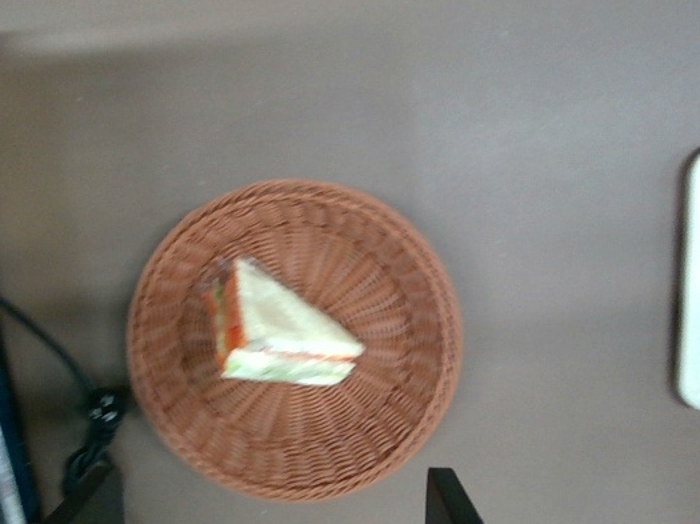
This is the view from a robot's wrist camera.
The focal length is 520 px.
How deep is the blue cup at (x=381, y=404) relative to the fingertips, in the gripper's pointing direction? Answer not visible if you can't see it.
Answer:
not visible
Point to the basket, then give the depth in cm. Answer not visible if you can't see it.
Answer:
(x=294, y=456), 51.5 centimetres
